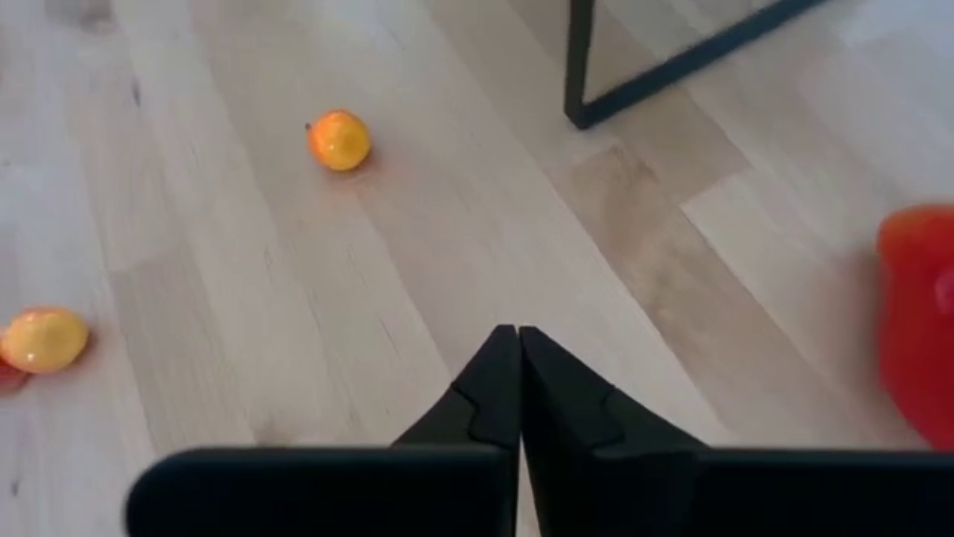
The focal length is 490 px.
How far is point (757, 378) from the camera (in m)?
0.212
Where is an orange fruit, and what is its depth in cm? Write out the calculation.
Location: (339, 136)
Opposite edges: (323, 115), (356, 166)
Apparent size = √((356 - 323)² + (166 - 115)²) = 61 px
Physical size ≈ 3.1 cm
Depth = focal length × physical size / apparent size = 490 × 3.1 / 61 = 24.9 cm
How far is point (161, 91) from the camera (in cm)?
31.1
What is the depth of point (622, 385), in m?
0.217
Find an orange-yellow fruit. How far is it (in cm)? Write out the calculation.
Location: (48, 333)
Opposite edges: (44, 308), (44, 372)
Apparent size = 372 - 308 = 64 px
Physical size ≈ 3.1 cm
Depth = focal length × physical size / apparent size = 490 × 3.1 / 64 = 23.7 cm
